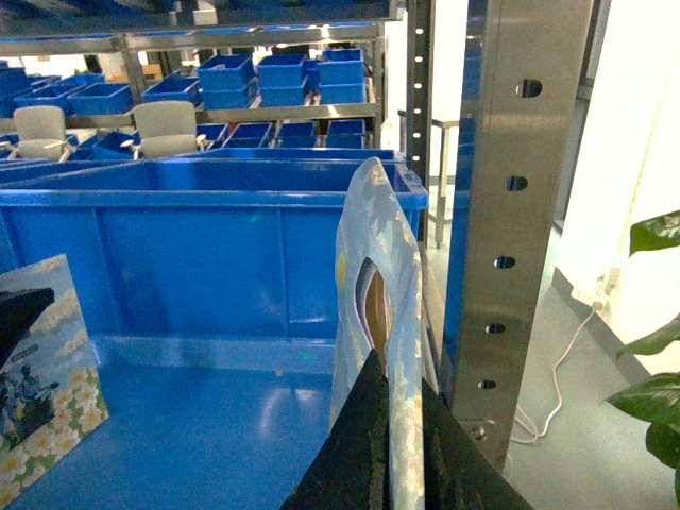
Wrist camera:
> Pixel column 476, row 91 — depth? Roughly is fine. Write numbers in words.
Twenty-two centimetres
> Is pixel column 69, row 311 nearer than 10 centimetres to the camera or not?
Nope
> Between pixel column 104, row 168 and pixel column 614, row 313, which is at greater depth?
Pixel column 614, row 313
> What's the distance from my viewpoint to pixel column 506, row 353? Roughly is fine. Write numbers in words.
Twenty-nine centimetres
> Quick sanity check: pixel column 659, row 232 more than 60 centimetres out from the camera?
Yep
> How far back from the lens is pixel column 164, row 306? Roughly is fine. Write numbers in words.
Forty-six centimetres
